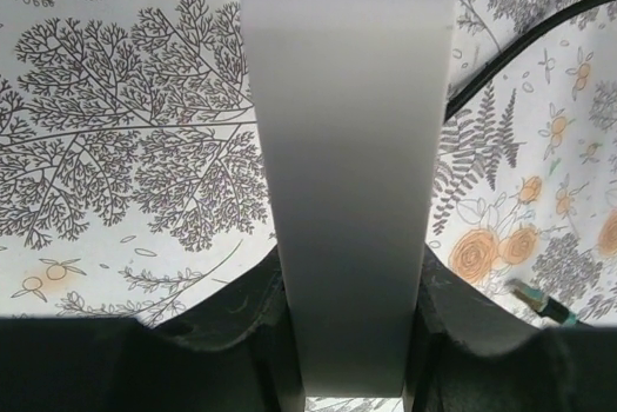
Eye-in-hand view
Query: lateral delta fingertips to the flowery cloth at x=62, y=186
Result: The lateral move that lines the hand up with the flowery cloth at x=62, y=186 is 11.0 centimetres left.
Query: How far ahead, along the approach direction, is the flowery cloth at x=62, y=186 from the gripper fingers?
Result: In the gripper's forward direction, the gap from the tips to the flowery cloth at x=62, y=186 measures 3.5 centimetres.
